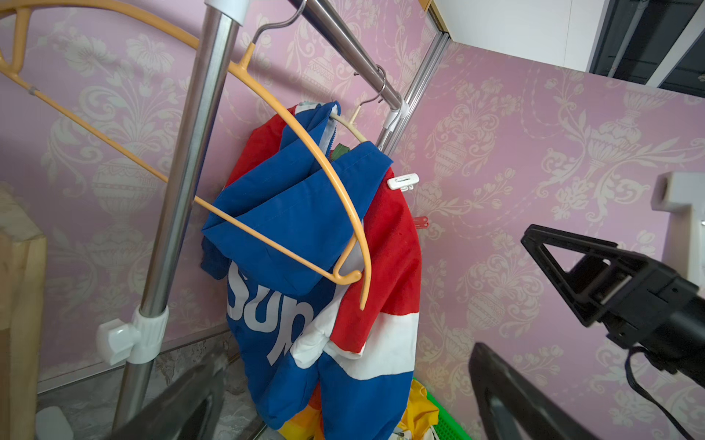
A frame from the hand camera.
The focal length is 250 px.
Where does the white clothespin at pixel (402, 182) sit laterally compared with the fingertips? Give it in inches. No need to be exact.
3 inches right
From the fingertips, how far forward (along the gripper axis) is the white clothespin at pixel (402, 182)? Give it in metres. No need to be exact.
0.24 metres
